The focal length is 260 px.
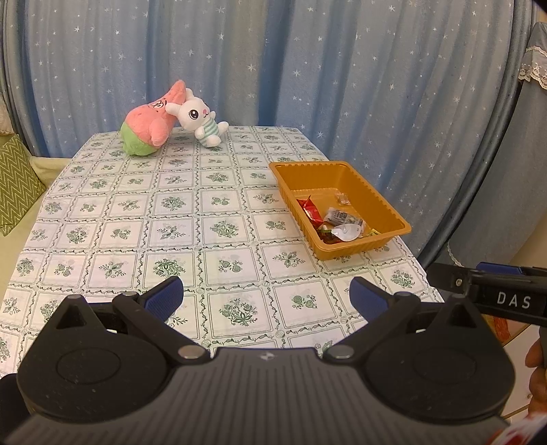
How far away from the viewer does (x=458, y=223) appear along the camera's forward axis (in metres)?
1.081

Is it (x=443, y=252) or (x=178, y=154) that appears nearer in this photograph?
(x=178, y=154)

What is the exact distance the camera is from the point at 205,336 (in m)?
0.304

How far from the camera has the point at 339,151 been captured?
3.443 ft

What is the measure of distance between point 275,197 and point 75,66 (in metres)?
1.078

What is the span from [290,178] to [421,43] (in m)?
0.799

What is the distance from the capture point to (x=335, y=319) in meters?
0.346

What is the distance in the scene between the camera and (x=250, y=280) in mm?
386

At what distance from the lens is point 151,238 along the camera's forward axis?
0.423 meters

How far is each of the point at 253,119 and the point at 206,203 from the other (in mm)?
503

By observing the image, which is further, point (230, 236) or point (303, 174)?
point (303, 174)

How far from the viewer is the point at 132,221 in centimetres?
44.8

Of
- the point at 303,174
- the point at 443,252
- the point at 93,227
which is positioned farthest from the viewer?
the point at 443,252

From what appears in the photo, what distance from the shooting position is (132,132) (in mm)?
577

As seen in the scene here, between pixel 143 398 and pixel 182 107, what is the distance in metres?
0.704

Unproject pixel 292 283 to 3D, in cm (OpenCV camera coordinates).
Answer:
(4.0, 10.4, 39.1)

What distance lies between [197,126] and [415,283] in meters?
0.650

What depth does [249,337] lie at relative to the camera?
31.2cm

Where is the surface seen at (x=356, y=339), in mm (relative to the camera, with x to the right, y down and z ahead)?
(26, 35, 64)

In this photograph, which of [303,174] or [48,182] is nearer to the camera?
[303,174]

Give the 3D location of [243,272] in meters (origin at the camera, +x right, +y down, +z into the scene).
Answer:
(-0.037, 0.087, 0.397)

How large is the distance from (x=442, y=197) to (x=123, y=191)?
1368mm

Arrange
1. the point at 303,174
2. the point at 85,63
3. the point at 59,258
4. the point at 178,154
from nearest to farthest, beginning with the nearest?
1. the point at 59,258
2. the point at 303,174
3. the point at 178,154
4. the point at 85,63
